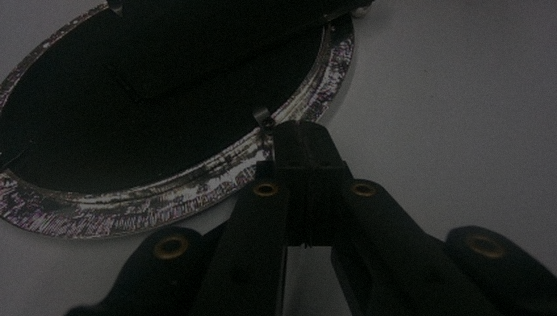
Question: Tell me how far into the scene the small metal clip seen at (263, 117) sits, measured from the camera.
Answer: Approximately 4.0 inches.

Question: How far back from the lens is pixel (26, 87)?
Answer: Close to 4.6 inches.

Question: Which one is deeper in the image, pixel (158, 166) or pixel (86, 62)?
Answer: Pixel (86, 62) is further away.

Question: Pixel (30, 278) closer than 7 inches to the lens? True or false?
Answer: true

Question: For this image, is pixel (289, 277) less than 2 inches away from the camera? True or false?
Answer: false

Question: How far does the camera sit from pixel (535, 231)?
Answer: I'd estimate 4.0 inches.

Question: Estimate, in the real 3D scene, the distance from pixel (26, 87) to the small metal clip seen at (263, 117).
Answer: 4.0 inches or so.

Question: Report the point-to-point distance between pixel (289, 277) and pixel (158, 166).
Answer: It comes to 2.2 inches.

